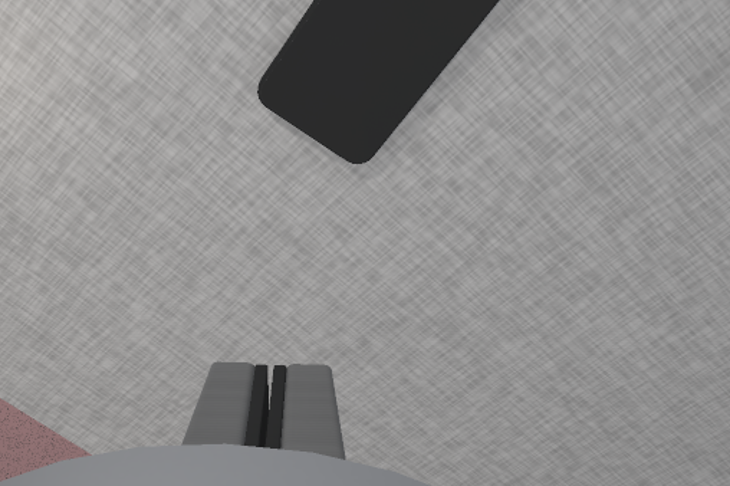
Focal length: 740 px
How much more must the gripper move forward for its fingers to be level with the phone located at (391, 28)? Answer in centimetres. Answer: 26.9 centimetres
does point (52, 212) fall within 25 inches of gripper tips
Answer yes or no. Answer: Yes
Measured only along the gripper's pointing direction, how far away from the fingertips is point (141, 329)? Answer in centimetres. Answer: 28.5 centimetres
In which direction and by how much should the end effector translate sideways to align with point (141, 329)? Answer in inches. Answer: Left 4.0 inches
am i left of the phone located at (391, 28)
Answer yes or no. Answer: Yes
